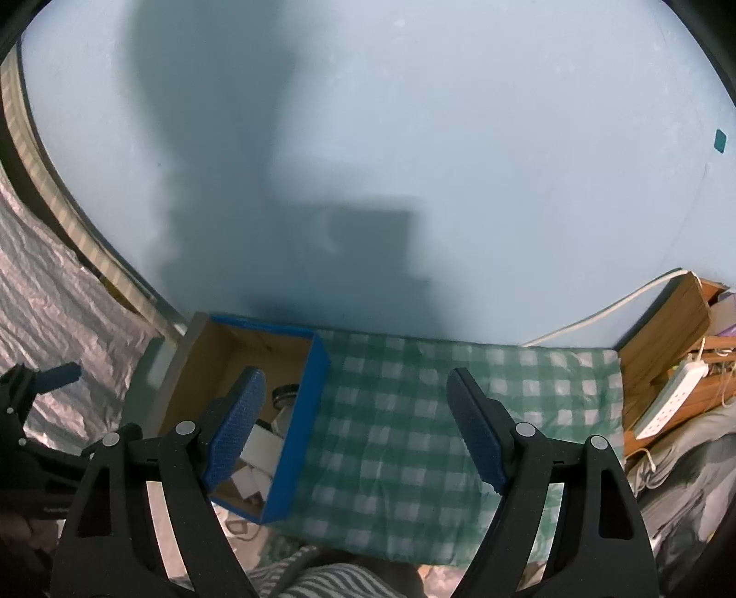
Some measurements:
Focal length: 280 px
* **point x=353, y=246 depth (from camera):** 372mm
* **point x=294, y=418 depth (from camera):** 361mm
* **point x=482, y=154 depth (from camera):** 229mm
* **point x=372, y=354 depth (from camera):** 514mm
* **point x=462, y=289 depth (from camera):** 388mm
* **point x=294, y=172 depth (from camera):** 293mm
